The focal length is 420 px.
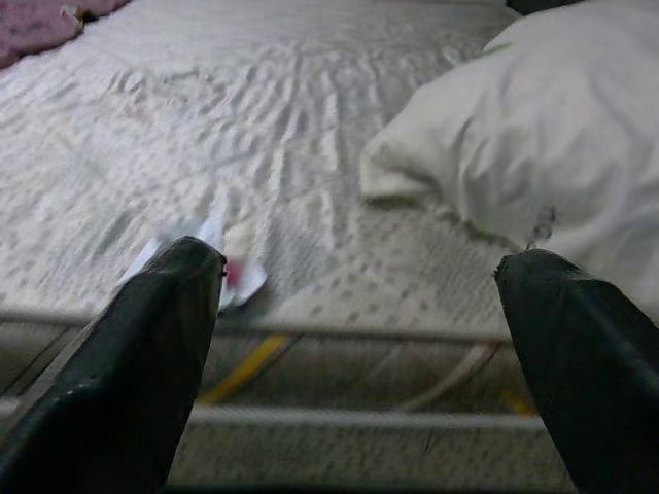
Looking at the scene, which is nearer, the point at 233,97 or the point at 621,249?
the point at 621,249

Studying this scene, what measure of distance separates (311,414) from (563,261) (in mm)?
271

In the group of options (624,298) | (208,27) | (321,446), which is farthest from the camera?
(208,27)

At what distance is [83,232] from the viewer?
0.370 metres

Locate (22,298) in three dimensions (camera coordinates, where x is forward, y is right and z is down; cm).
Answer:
(30.9, -22.6, 4.0)

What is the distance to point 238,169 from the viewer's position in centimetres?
46.5

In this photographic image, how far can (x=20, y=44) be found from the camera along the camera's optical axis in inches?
28.47

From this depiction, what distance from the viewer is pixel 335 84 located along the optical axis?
0.694 metres

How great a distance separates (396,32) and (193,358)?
108.3 centimetres

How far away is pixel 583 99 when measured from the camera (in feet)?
1.029

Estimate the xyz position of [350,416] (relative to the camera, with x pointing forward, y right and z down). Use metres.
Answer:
(0.320, 0.017, 0.132)

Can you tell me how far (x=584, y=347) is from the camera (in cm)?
6.9

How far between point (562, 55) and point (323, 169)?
248 mm

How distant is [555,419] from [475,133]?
0.308 m

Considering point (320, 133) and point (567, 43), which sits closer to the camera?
point (567, 43)

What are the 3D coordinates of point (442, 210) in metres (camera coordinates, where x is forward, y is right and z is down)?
(0.412, 0.112, -0.033)

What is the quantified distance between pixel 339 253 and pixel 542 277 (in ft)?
0.922

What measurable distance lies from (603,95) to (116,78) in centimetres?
66.7

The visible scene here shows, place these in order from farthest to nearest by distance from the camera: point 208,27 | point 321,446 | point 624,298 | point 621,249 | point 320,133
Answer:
1. point 208,27
2. point 320,133
3. point 321,446
4. point 621,249
5. point 624,298

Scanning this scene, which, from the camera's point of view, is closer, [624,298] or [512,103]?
[624,298]

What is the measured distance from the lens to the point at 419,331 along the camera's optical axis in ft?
1.003

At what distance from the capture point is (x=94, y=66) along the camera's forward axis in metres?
0.703

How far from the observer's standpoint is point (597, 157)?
295 millimetres
